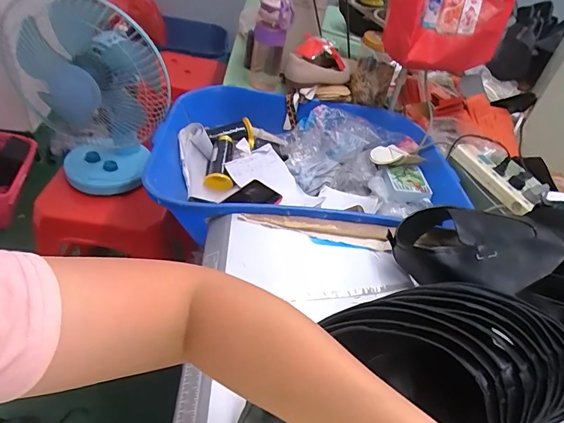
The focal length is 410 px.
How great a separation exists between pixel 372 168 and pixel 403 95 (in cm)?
28.5

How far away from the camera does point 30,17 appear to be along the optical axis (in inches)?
29.31

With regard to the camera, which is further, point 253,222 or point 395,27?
point 395,27

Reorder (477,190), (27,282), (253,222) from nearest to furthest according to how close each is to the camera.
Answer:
(27,282), (253,222), (477,190)

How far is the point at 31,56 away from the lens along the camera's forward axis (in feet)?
2.64

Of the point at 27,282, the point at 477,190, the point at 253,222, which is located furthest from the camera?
the point at 477,190

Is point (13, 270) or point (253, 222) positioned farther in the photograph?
point (253, 222)

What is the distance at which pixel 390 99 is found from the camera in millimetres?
1119

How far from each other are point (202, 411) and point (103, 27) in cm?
68.9

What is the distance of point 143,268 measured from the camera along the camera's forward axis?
30.7 cm

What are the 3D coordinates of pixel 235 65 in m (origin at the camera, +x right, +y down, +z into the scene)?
(-0.140, -0.446, 1.255)

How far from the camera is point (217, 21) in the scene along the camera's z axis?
243.8 cm

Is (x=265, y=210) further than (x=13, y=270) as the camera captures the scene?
Yes

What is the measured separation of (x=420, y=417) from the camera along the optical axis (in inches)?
9.12

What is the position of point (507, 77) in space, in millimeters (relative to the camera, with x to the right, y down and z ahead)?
(899, -533, 1562)

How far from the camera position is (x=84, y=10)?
2.342ft

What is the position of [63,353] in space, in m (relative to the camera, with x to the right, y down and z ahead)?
(-0.137, 0.090, 0.265)

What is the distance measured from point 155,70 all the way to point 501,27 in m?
0.75

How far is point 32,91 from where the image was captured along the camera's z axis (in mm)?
882

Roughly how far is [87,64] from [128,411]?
87.9cm

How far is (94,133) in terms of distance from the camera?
968 mm

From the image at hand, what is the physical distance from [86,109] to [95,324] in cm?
73.2

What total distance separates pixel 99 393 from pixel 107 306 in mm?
1002
